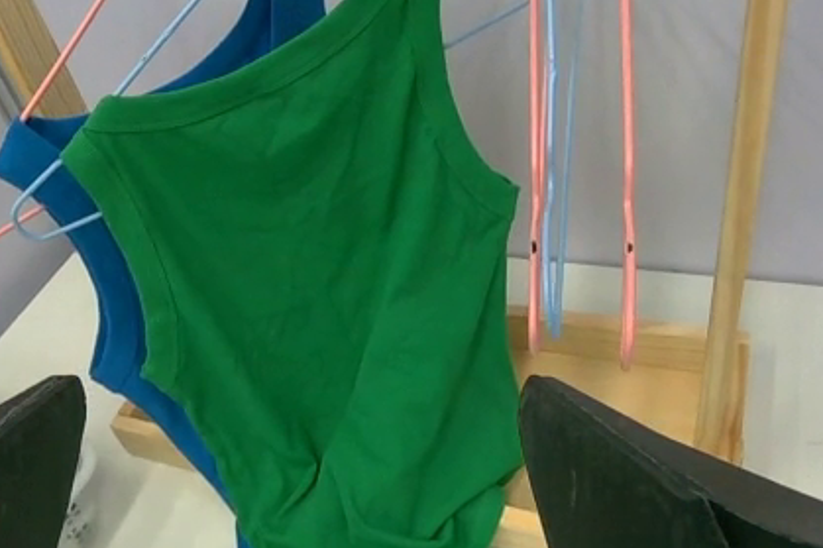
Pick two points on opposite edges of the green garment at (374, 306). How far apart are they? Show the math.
Real span ~ 28.0 cm
Edge pixels: (161, 386), (503, 259)
Apparent span = sqrt((503 - 161)**2 + (386 - 259)**2) = 365 px
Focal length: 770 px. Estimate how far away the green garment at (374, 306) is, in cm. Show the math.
Distance from the camera = focal length * real span / apparent span = 770 * 28.0 / 365 = 59.1 cm
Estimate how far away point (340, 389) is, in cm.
62.9
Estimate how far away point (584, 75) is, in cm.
70.2
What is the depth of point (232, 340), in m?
0.577
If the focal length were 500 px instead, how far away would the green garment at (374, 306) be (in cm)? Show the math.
Distance from the camera = focal length * real span / apparent span = 500 * 28.0 / 365 = 38.4 cm
